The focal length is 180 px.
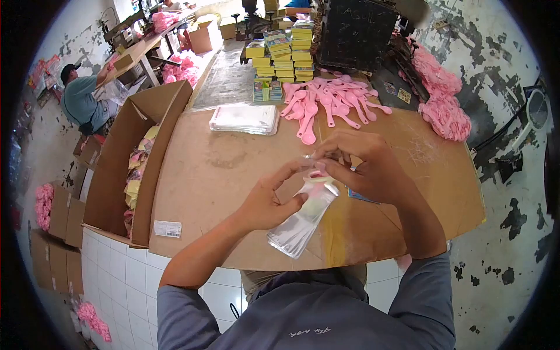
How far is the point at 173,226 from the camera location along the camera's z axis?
1.209 ft

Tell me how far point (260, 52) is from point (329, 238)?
55.7cm

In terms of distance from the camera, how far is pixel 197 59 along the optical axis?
1.95 metres

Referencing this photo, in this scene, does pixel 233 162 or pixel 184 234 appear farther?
pixel 233 162

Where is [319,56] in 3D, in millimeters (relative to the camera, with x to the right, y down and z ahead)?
(107, -356, 457)

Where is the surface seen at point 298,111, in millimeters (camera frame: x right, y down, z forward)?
(38, -176, 487)

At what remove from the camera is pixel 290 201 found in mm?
263

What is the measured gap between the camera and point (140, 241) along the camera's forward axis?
0.31 metres

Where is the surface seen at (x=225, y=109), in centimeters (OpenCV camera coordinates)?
(-17.1, -18.7, 47.7)

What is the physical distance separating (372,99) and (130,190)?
101.0cm

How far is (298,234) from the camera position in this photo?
14.53 inches

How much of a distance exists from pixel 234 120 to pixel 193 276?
0.39m

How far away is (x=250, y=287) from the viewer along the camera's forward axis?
1.642 feet

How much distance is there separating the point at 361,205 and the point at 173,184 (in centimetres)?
48.4

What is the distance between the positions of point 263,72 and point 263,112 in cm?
19.1

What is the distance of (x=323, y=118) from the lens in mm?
504

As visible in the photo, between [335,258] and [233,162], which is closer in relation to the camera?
[335,258]

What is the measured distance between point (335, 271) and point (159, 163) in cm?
61.4

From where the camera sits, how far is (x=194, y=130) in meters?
0.49

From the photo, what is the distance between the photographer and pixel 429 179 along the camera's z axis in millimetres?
415
